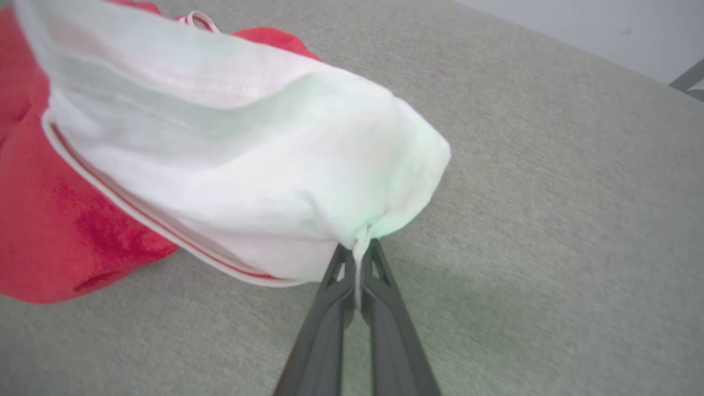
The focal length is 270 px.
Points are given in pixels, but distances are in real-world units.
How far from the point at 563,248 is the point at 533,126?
94 mm

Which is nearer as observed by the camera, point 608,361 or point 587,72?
point 608,361

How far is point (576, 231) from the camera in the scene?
0.176 meters

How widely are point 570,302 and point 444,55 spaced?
0.669 feet

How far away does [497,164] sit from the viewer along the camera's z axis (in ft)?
0.625

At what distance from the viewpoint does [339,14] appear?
0.244 metres

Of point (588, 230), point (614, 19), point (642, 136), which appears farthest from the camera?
point (614, 19)

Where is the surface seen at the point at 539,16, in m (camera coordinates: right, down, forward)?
(0.267, -0.255, 0.374)

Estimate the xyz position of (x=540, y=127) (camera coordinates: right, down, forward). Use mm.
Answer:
(145, -53, 206)

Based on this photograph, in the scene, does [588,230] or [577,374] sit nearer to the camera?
[577,374]

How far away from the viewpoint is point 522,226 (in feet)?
0.574

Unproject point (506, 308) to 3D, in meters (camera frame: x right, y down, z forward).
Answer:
(0.092, 0.066, 0.159)

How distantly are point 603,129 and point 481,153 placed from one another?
0.114 m

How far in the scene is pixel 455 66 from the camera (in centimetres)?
22.6

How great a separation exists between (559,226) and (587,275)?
0.033 m

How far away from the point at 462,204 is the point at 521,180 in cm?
4.8

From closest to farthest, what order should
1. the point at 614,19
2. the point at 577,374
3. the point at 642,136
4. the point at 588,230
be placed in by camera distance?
the point at 577,374
the point at 588,230
the point at 642,136
the point at 614,19

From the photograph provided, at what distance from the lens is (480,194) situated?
181 mm

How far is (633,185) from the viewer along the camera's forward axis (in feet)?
0.635

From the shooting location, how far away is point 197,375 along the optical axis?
15.1 centimetres

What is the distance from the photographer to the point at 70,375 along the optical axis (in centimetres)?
15.2

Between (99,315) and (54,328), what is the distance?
1.26 inches

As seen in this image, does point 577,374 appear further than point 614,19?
No
